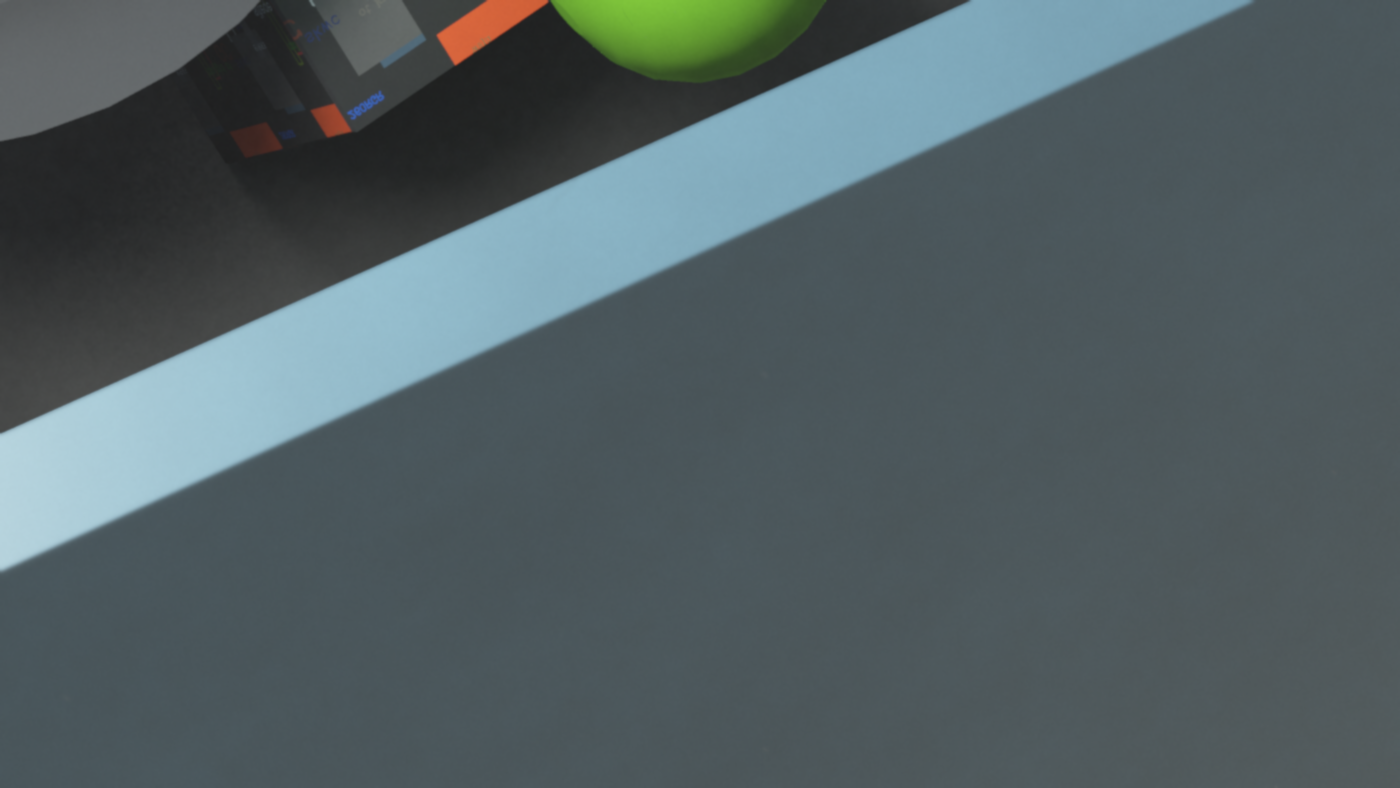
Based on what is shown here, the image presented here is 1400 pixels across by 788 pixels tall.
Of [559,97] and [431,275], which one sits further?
[559,97]

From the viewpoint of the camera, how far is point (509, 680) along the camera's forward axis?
732 millimetres

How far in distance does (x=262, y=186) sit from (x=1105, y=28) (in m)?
0.56

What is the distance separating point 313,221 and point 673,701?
46.5cm

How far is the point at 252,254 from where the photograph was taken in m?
1.20

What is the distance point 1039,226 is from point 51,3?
0.45 metres

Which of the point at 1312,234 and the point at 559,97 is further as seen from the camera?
the point at 559,97

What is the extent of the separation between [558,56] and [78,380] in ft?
0.51

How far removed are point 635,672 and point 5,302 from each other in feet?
1.58

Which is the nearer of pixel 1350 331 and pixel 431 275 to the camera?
pixel 431 275

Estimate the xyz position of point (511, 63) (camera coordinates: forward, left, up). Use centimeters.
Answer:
(123.7, 4.9, 8.6)

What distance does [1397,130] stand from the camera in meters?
0.74

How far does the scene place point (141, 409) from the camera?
25.67 inches

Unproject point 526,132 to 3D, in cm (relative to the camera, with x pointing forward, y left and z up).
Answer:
(122.5, 4.5, 6.8)

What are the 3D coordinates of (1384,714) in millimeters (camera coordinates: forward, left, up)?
(917, -132, -62)

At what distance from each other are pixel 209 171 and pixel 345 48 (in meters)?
0.10

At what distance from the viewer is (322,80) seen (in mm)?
1128

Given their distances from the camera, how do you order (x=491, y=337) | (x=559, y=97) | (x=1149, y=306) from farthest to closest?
(x=559, y=97)
(x=1149, y=306)
(x=491, y=337)

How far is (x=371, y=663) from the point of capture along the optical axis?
27.82 inches

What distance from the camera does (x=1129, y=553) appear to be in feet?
2.65

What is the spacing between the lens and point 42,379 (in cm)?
118.4

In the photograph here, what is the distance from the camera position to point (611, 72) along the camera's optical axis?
123.5 centimetres

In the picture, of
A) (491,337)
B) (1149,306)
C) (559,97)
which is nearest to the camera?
(491,337)
